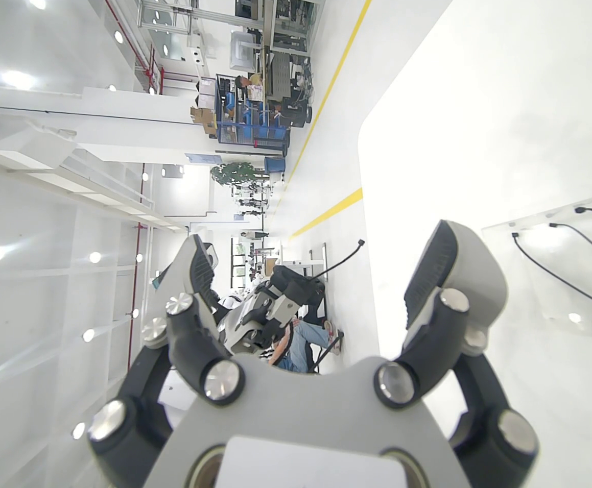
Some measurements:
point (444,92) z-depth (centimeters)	28.4
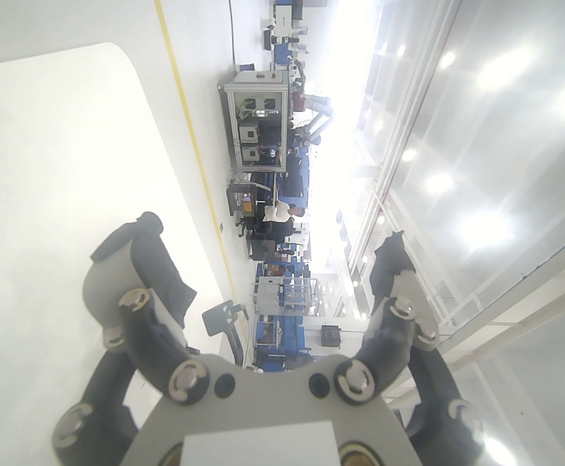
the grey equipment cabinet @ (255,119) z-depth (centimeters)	308.7
